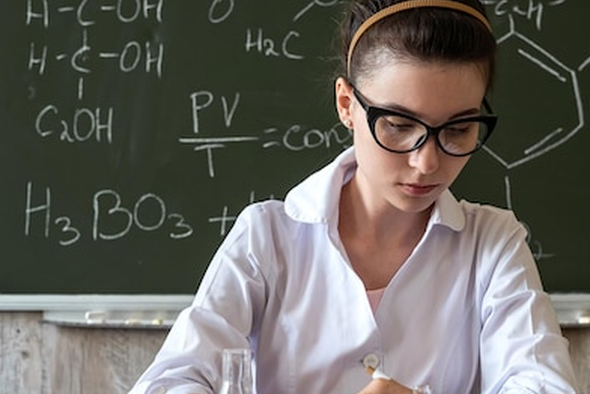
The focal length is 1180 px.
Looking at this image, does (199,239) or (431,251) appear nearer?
(431,251)

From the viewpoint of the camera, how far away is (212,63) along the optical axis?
9.44ft

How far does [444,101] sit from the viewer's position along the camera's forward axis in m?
1.76

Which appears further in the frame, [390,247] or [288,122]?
[288,122]

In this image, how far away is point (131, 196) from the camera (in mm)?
2847

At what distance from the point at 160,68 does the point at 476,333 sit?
124 cm

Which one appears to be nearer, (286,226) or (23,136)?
(286,226)

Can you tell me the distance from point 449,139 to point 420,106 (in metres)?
0.07

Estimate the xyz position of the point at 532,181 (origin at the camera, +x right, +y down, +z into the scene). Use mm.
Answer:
(557, -37, 2757)

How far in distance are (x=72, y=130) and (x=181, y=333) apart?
1223mm

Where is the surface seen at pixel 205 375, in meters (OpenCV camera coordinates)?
(-0.13, 0.27, 1.76)

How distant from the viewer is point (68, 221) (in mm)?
2861

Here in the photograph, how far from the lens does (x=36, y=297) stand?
2838mm

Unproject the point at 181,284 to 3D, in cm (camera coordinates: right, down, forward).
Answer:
(-27, 21, 281)

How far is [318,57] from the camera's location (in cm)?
285

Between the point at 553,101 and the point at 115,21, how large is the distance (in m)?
1.08

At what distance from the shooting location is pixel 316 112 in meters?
2.83

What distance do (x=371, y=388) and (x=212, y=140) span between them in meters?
1.47

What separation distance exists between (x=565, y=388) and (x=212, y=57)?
4.74 feet

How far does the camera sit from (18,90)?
115 inches

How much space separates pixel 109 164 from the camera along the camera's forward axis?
113 inches
